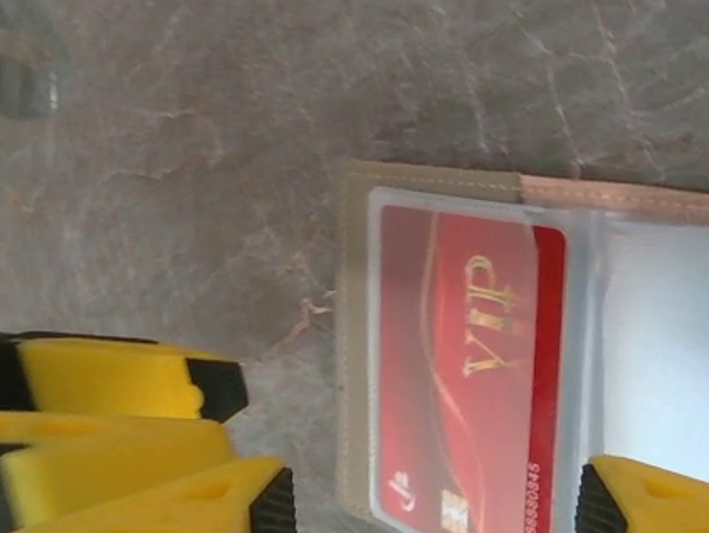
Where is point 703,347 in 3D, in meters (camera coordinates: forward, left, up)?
(0.111, -0.062, -0.014)

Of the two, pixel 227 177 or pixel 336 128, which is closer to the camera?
pixel 336 128

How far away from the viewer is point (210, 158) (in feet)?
0.788

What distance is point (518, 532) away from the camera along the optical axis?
0.149 metres

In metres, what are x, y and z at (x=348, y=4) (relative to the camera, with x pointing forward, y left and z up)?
(0.176, 0.002, 0.071)

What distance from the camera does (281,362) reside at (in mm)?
229

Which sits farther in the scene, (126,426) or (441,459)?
(441,459)

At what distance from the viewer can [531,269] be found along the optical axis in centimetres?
13.5

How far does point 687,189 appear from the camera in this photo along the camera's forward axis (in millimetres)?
118

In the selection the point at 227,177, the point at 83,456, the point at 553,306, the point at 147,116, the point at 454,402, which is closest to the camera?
the point at 83,456

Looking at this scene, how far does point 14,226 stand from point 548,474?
372 mm

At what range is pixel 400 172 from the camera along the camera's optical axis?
173 mm

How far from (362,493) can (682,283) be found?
5.17 inches

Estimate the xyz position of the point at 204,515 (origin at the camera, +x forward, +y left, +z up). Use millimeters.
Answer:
(75, 16, -27)

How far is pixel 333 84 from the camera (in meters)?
0.187

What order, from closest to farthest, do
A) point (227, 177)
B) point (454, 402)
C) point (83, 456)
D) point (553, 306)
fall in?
point (83, 456) → point (553, 306) → point (454, 402) → point (227, 177)

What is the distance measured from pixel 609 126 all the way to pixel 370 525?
0.471 ft

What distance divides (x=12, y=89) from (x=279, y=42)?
0.242m

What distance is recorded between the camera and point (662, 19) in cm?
11.6

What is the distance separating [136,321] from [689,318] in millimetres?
252

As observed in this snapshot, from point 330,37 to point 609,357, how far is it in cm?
11.6

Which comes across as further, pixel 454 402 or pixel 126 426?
pixel 454 402

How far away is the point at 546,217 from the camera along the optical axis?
131mm
